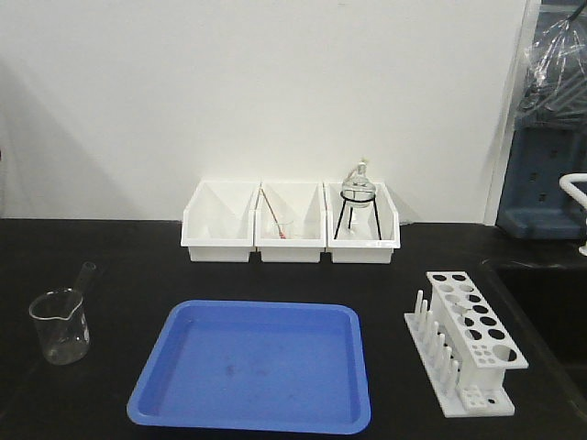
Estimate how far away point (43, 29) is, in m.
1.018
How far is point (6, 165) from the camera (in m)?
1.145
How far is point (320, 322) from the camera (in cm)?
81.4
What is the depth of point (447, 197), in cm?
116.9
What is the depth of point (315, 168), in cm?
114.3
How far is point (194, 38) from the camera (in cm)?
102.8
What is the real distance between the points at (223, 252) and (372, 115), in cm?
48.1
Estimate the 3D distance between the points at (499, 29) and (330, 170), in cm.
49.3
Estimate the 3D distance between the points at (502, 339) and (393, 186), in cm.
56.6
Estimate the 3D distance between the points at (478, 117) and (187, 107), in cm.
70.3
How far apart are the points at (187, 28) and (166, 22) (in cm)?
4.8
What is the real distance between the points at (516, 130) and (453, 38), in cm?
25.9
